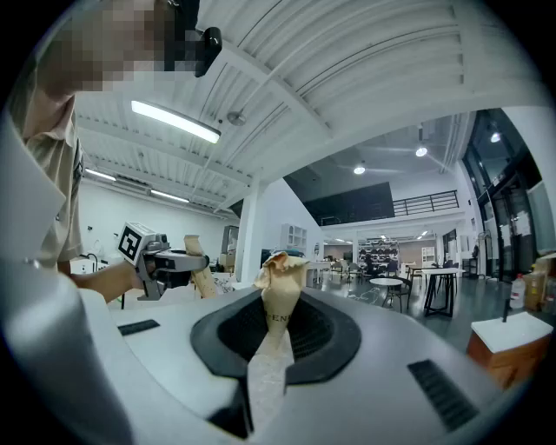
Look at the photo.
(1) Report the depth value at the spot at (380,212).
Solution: 582 cm
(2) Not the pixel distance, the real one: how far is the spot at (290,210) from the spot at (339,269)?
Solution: 368 cm
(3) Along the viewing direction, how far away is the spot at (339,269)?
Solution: 552 cm
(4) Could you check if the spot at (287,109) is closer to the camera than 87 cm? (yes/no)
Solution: no
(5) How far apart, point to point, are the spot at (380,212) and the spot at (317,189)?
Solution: 410 cm
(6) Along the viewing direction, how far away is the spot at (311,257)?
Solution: 478 cm
